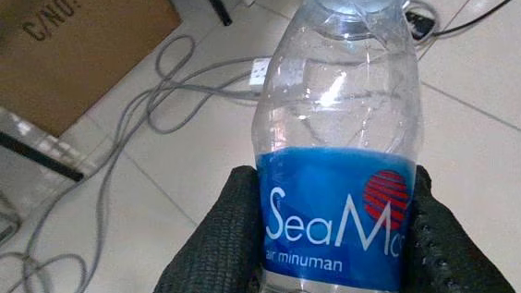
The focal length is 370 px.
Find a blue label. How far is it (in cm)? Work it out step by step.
Location: (335, 202)
Edge pixels: (262, 204), (405, 225)
Size in the image = sqrt((405 - 262)^2 + (225 - 204)^2) = 145 px
Real size: about 2.9 cm
Distance = focal length * real size / size in the image = 370 * 2.9 / 145 = 7.4 cm
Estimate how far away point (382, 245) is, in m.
0.070
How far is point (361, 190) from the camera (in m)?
0.070
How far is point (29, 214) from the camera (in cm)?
91.9
